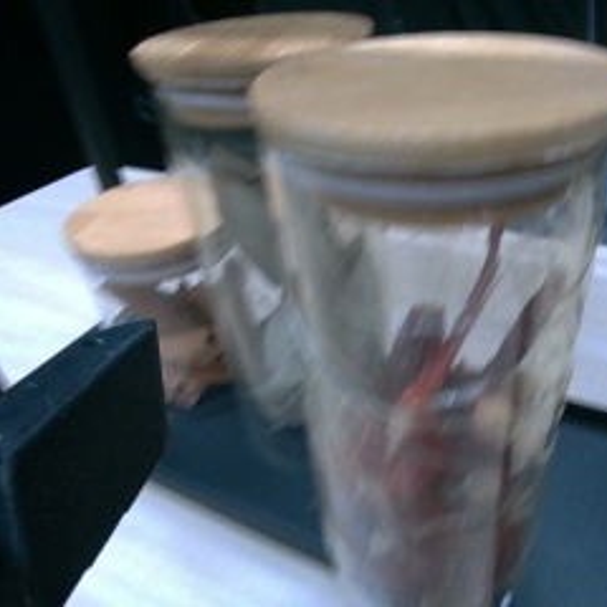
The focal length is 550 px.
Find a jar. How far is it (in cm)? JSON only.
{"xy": [132, 233], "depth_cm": 20.3}
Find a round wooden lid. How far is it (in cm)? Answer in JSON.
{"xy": [223, 49], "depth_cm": 14.1}
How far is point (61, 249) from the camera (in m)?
0.42
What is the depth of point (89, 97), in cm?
25.9
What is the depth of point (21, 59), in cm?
120.8
